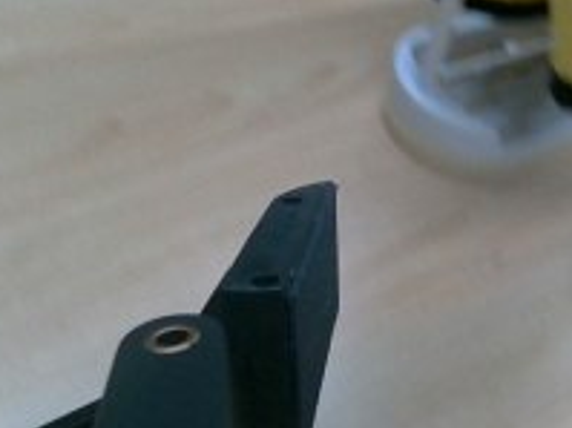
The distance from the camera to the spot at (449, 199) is 9 inches.
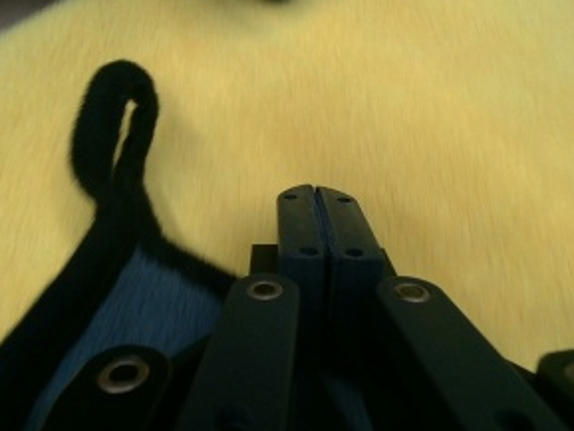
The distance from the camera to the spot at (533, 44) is 6 inches.
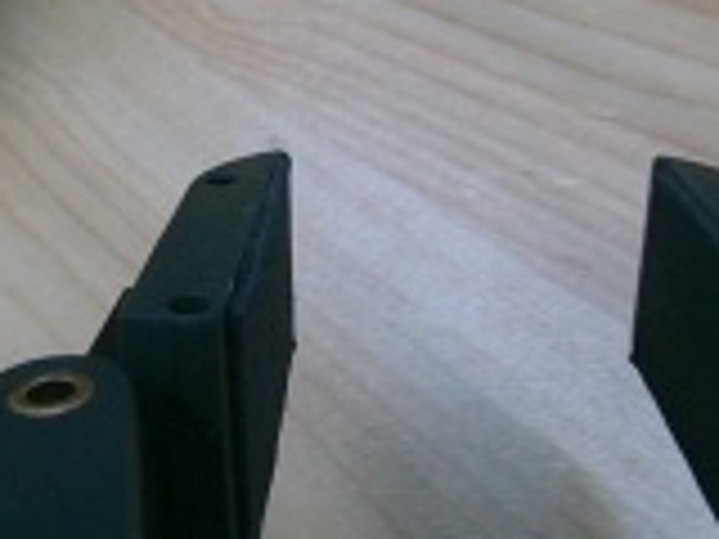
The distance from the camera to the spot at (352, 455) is 5 inches.
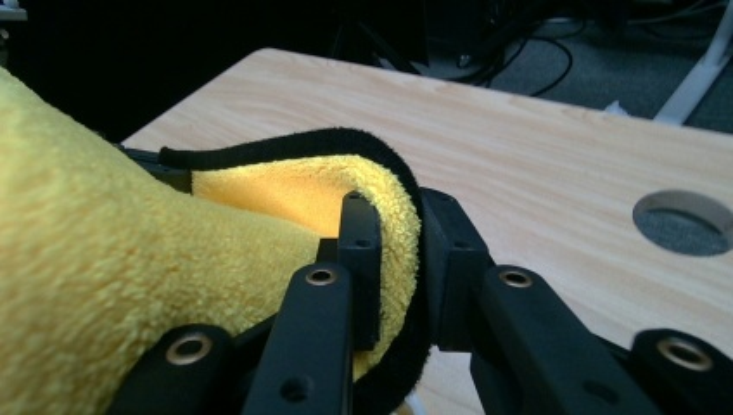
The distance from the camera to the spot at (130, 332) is 2 inches.
